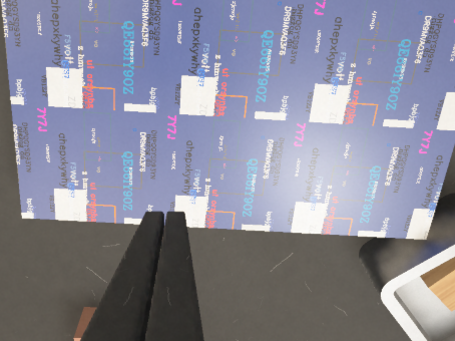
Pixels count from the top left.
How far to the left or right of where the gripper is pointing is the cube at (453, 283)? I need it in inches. right: 6.5 inches
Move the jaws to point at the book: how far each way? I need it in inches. right: 1.2 inches, up: 1.3 inches
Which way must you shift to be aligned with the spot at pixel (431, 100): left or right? right
